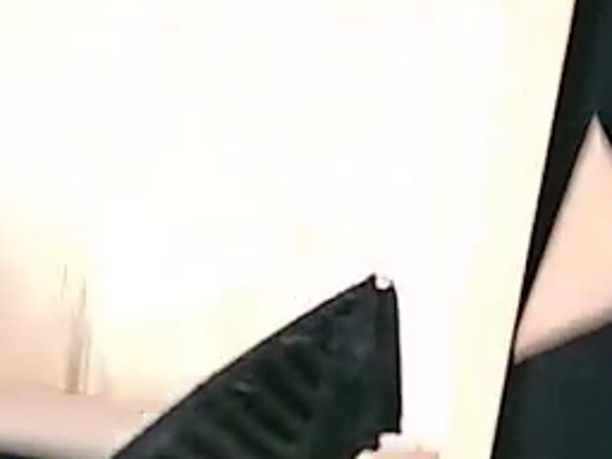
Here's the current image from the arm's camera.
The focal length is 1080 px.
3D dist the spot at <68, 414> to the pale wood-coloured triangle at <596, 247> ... 11.9 cm
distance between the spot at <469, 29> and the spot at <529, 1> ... 1.3 cm
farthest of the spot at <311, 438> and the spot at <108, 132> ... the spot at <108, 132>
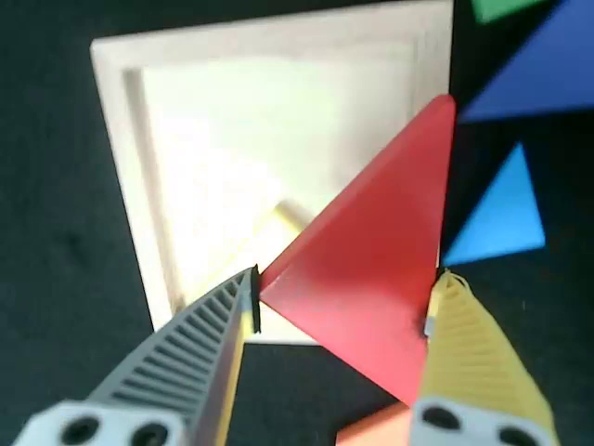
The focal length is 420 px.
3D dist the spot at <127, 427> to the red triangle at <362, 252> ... 6.7 cm
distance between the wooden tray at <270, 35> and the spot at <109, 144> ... 7.7 cm
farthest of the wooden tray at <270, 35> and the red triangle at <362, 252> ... the wooden tray
